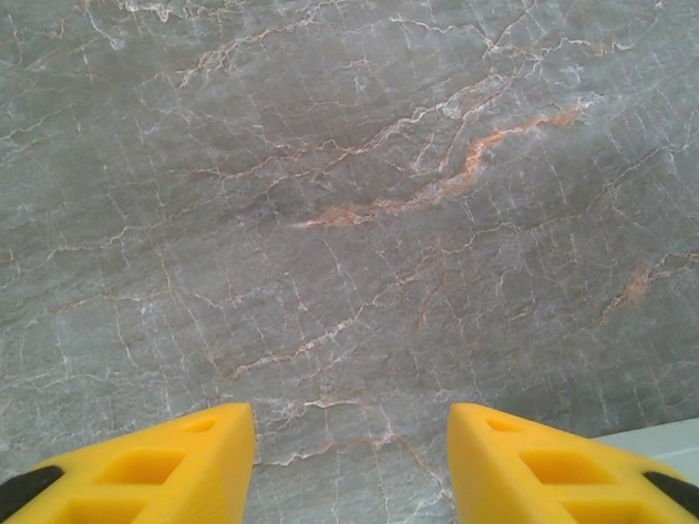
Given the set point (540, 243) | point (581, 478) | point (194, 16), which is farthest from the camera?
point (540, 243)

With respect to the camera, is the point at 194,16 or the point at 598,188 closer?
the point at 194,16

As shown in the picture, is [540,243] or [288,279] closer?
[288,279]

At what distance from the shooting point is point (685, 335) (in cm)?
23.8

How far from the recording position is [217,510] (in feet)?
0.232

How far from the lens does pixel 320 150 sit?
0.674 feet

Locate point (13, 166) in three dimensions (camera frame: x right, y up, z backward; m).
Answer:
(-0.137, 0.039, -0.175)

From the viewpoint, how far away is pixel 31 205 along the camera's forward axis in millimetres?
175

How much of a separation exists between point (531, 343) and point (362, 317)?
8.7 cm

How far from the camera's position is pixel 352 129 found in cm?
21.1

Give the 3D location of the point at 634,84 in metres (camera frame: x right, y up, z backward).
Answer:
(0.166, 0.103, -0.254)

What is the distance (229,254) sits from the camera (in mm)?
190

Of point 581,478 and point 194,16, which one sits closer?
point 581,478

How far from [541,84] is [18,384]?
284 mm

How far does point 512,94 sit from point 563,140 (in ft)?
0.123

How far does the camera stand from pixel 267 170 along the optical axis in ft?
0.651

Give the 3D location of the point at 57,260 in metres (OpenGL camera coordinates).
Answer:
(-0.119, 0.000, -0.174)

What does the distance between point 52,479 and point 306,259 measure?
0.142 m

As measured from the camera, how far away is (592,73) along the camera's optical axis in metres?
0.248

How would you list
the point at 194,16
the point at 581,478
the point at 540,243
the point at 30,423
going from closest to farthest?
the point at 581,478, the point at 30,423, the point at 194,16, the point at 540,243

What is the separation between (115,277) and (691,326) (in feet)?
0.963

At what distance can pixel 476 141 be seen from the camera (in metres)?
0.225

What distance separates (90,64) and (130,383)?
138mm
